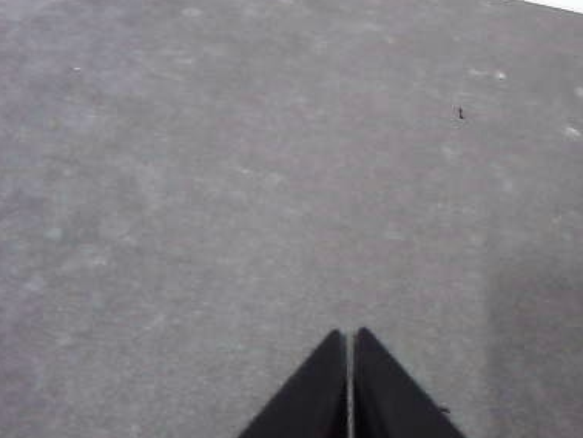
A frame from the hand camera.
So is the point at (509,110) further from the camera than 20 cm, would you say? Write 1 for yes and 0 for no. 1
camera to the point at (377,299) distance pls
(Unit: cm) About 31.4 cm.
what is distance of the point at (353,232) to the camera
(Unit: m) About 0.353 m.
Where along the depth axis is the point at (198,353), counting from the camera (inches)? About 11.0 in.
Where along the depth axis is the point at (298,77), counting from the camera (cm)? About 47.9 cm.
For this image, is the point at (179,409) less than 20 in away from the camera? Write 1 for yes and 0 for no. 1
